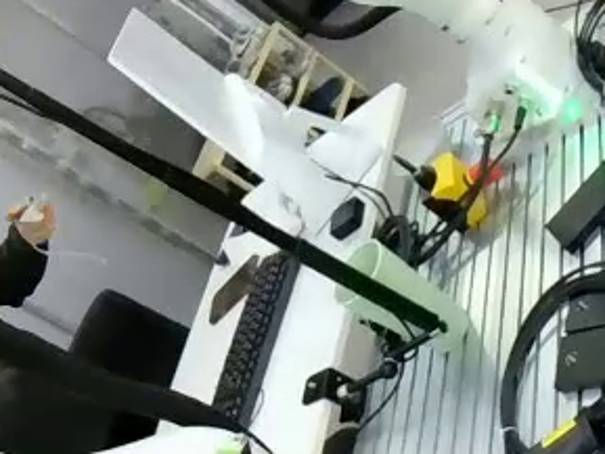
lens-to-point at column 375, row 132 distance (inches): 52.2
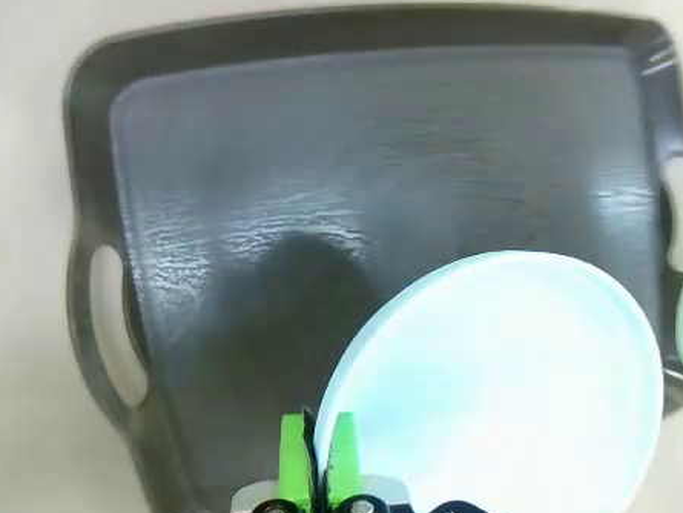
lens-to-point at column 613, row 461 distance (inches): 6.4
